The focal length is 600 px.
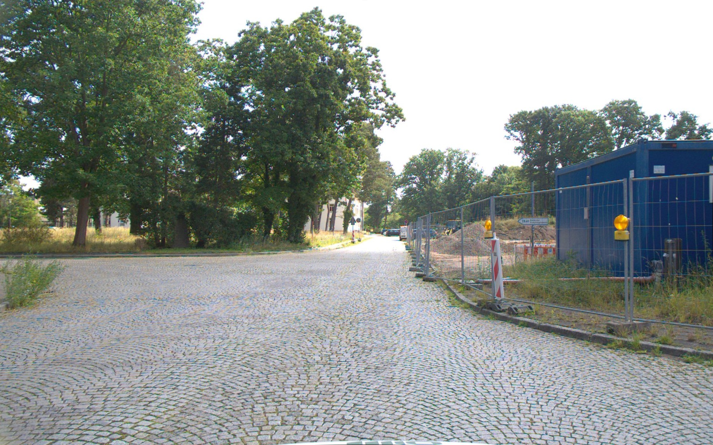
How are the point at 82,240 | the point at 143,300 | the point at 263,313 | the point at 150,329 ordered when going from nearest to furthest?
the point at 150,329 < the point at 263,313 < the point at 143,300 < the point at 82,240

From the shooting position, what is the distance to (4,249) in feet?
113

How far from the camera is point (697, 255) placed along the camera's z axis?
11.7 metres

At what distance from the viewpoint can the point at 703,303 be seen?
919cm

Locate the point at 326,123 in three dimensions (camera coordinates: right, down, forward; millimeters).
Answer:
(-2454, -6176, 40739)

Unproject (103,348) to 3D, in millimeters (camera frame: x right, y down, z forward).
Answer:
(-3393, 1625, 7863)

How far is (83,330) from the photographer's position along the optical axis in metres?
9.52

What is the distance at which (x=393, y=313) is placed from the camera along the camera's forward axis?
11241mm

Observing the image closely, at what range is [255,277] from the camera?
18852 mm

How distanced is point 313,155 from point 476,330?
33.1 meters

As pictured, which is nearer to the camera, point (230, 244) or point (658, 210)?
point (658, 210)

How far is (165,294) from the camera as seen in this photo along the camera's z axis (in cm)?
1445

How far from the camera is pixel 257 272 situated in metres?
22.0

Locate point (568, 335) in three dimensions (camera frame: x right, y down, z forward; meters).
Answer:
(2.94, 1.59, 8.57)

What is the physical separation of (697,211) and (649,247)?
1.15 m

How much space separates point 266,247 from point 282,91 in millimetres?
10550

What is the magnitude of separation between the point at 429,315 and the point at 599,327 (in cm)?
290

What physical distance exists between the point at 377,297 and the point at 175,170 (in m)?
31.3

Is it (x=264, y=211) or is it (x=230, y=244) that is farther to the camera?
(x=264, y=211)

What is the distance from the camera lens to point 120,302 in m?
13.4

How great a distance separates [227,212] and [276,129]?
6698mm

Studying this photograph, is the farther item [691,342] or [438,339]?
[438,339]

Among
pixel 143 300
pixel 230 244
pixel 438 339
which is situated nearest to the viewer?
pixel 438 339
